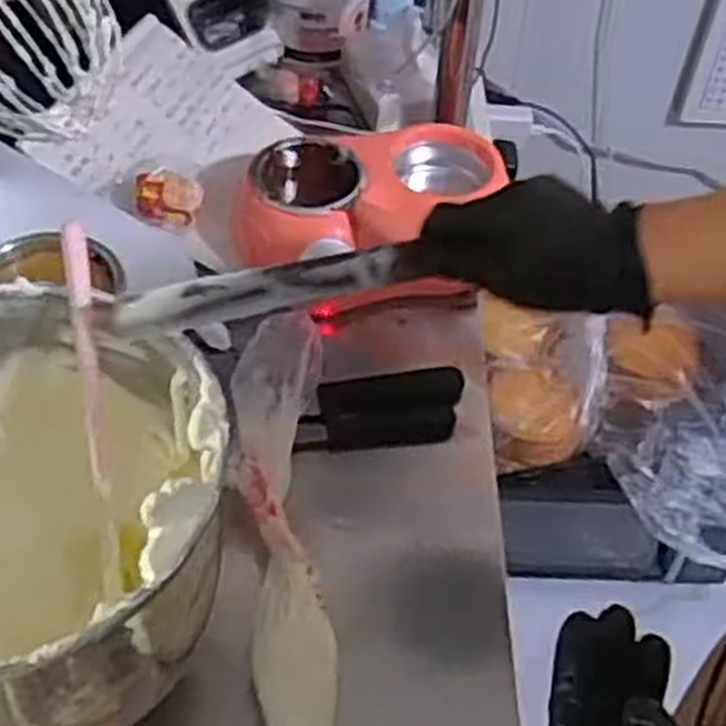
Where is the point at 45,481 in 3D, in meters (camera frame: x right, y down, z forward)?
(-0.195, 0.070, 0.626)

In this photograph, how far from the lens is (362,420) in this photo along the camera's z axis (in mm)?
758

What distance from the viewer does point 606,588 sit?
1.454 metres

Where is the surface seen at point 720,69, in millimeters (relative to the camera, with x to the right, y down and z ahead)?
(443, -366, 1176)

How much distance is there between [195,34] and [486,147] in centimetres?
35.8

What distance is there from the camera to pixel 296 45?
3.352 feet

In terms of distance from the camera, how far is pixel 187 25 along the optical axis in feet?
3.239

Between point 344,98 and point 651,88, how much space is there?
460 mm

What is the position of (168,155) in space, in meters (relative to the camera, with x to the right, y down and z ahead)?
(-0.184, -0.199, 0.923)

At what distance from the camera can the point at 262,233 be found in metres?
0.796

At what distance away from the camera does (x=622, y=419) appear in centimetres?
129.3

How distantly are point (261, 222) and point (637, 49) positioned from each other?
2.021 ft

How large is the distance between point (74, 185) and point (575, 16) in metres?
0.621

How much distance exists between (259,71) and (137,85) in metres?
0.136

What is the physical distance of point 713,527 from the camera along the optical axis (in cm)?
127.7

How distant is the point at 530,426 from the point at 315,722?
719mm

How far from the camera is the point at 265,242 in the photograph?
794 millimetres

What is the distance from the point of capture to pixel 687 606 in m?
1.437
